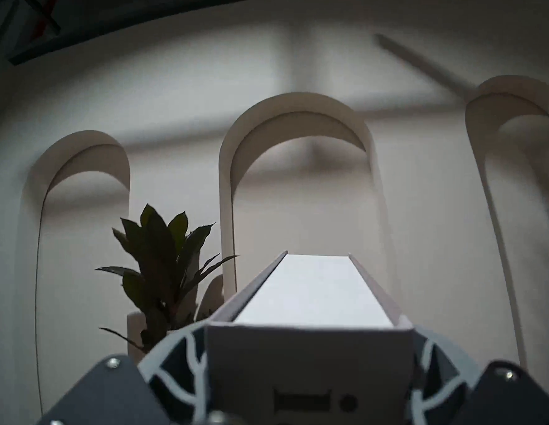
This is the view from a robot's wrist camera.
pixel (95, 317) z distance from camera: 164 centimeters.
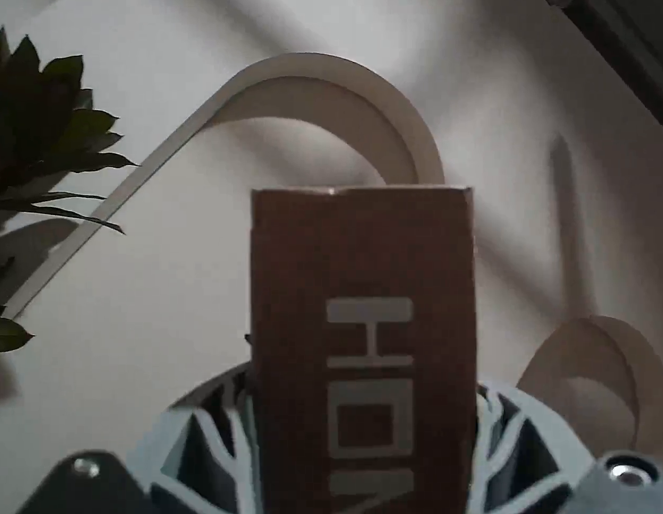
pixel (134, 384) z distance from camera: 149 centimeters.
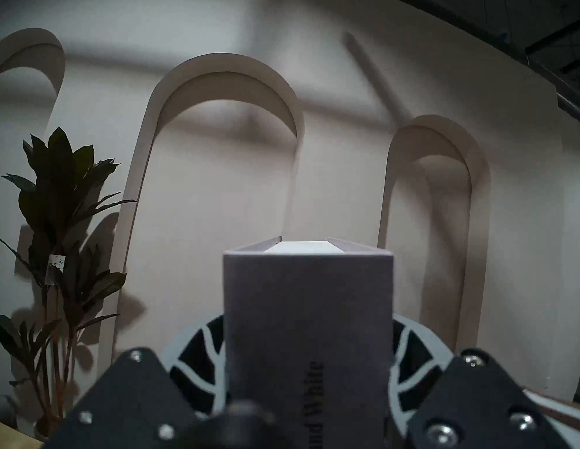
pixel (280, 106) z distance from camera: 166 centimeters.
